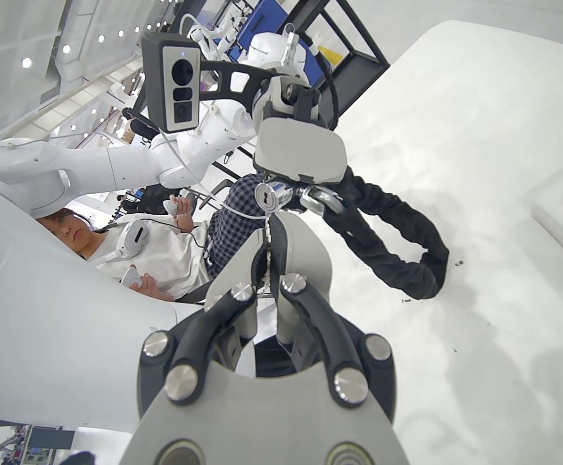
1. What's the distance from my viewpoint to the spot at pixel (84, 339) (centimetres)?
27.9
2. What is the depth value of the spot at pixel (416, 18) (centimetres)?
136.4
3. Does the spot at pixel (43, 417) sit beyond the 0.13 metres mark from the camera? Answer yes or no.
yes
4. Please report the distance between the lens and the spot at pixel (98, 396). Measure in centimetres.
27.5
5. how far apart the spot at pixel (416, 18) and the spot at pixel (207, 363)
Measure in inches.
85.3
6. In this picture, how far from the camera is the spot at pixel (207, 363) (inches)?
2.5
